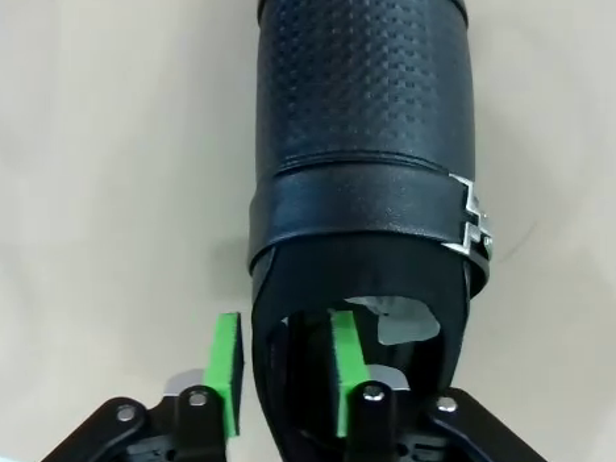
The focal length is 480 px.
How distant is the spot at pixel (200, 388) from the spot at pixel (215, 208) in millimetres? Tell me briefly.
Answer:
Best guess: 135 millimetres.
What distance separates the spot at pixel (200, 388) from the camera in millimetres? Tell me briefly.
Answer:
Roughly 104 millimetres from the viewpoint.
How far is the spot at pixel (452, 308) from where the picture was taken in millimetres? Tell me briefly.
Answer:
Looks like 135 millimetres.
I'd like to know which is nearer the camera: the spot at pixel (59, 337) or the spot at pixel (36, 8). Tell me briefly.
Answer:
The spot at pixel (36, 8), by the look of it.
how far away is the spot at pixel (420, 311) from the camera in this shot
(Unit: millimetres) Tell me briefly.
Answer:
Estimated at 145 millimetres.
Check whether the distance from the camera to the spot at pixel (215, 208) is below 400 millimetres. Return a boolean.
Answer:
true
